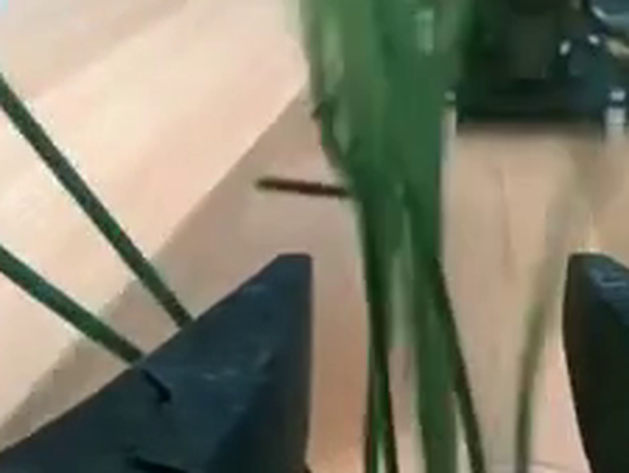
State how much farther from the camera the spot at pixel (532, 300) is than the spot at pixel (48, 1). Answer in meters. Answer in JSON.
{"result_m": 0.069}

What depth would a depth sensor at the camera report for the spot at pixel (208, 82), in meters? Answer in JSON.
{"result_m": 0.271}

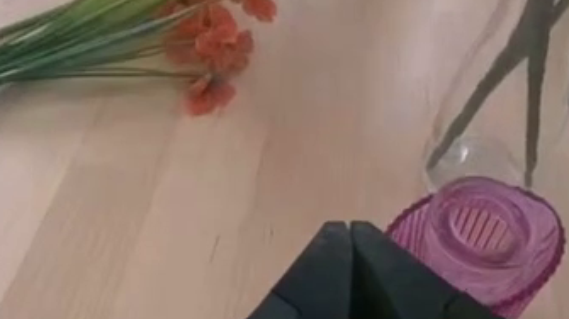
What depth would a depth sensor at the camera report for the spot at pixel (284, 265), in meters? Answer in JSON.
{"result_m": 0.245}

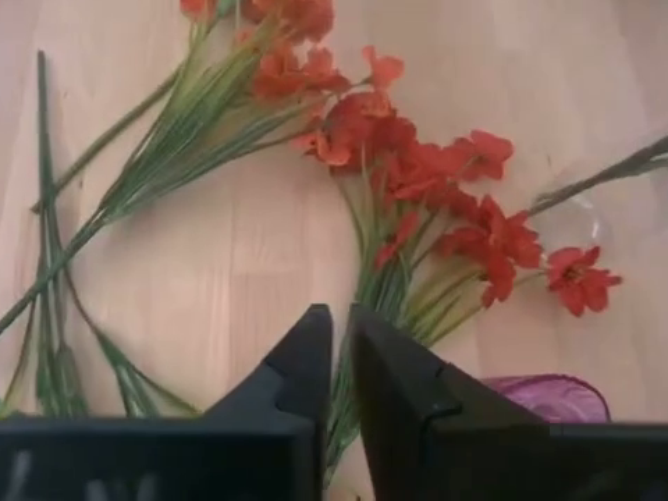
What depth would a depth sensor at the camera report for the spot at pixel (35, 63), in meters? Answer in JSON.
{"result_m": 0.284}

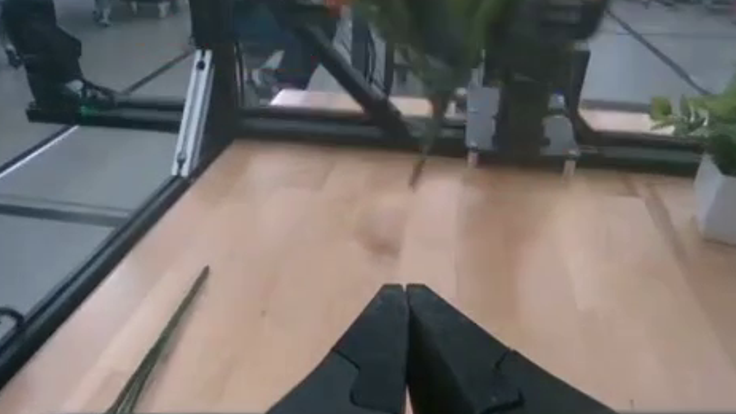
What depth would a depth sensor at the camera report for the spot at pixel (85, 167), in meters? Answer in JSON.
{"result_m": 2.184}

